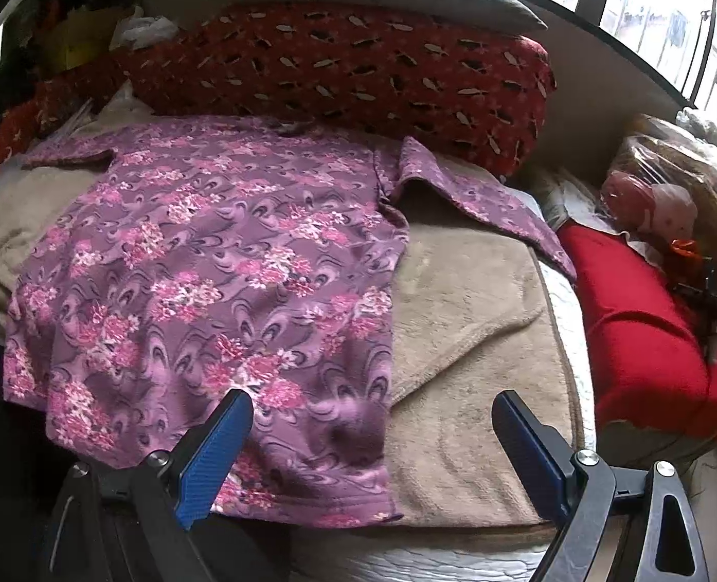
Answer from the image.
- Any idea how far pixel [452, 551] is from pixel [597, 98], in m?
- 0.996m
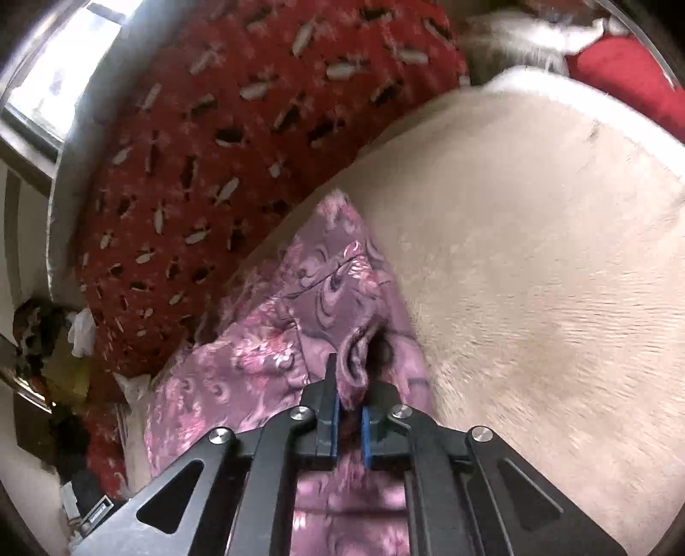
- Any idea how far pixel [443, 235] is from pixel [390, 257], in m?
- 0.036m
